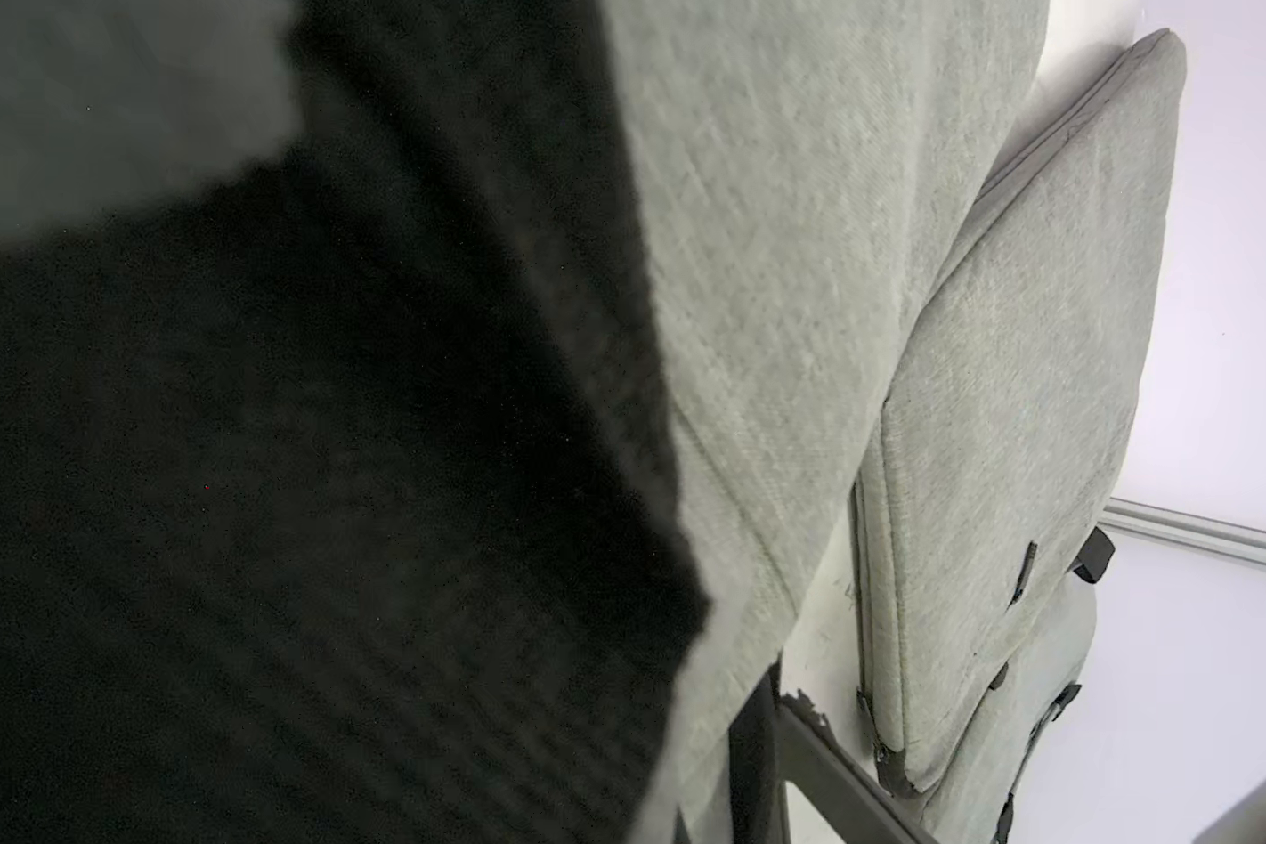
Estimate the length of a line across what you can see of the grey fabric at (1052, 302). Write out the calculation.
Physical span: about 40.6 cm
Edges: (885, 744), (1154, 35)
Span in pixels = sqrt((1154 - 885)^2 + (744 - 35)^2) = 758 px
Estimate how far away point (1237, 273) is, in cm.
50.6
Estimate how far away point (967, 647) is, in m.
0.335
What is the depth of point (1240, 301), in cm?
51.9
